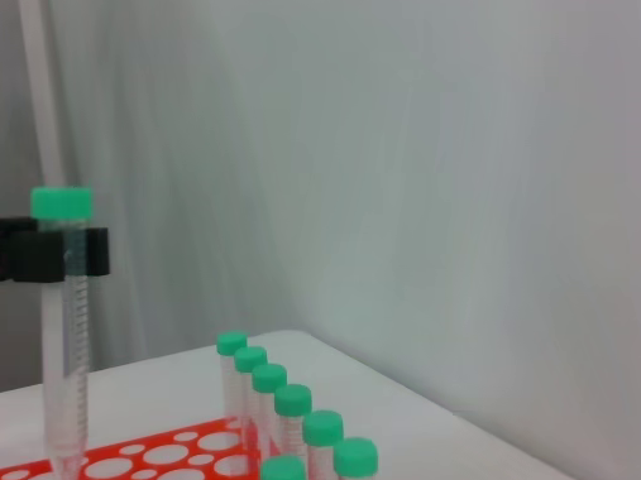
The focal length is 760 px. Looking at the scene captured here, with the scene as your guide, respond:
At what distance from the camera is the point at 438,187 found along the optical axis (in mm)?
636

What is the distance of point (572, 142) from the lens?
51.6 centimetres

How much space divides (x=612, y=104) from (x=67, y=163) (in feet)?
4.45

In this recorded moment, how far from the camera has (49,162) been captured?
164.8cm

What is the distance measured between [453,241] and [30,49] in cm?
128.9

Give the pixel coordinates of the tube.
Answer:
(66,361)

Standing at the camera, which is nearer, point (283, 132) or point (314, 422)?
point (314, 422)

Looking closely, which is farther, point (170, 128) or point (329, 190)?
point (170, 128)

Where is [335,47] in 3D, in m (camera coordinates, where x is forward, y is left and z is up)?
(0.728, -0.014, 0.183)

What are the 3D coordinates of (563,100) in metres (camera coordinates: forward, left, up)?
(0.517, -0.161, 0.093)

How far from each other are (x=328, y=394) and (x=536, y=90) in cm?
32.4

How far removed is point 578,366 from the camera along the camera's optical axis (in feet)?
1.78

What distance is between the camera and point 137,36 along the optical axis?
1.16 m

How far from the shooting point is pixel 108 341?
62.40 inches

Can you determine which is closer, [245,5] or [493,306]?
[493,306]

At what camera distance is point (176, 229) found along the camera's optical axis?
1154 millimetres

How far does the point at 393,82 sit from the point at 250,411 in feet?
1.05

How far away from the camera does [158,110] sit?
1.14 m
